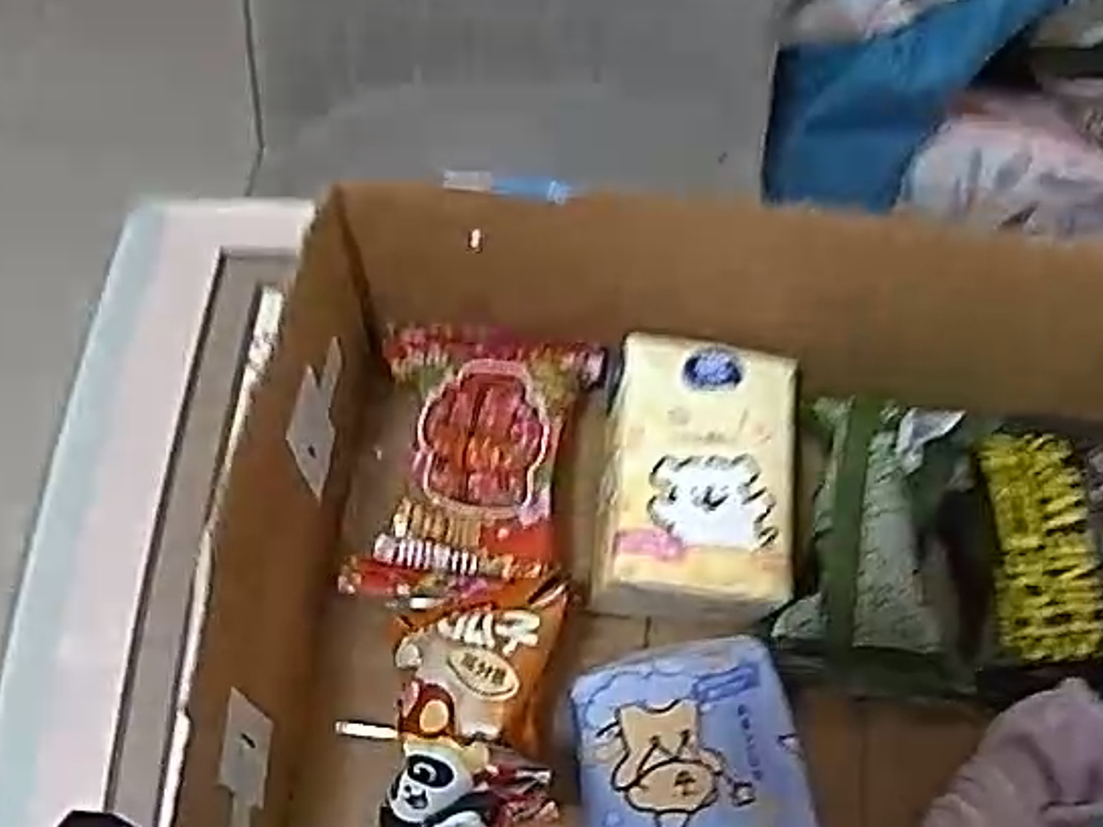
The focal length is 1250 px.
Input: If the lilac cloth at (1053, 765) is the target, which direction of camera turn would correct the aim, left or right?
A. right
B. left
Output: A
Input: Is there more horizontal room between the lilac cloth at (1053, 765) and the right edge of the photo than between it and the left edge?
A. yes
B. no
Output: B
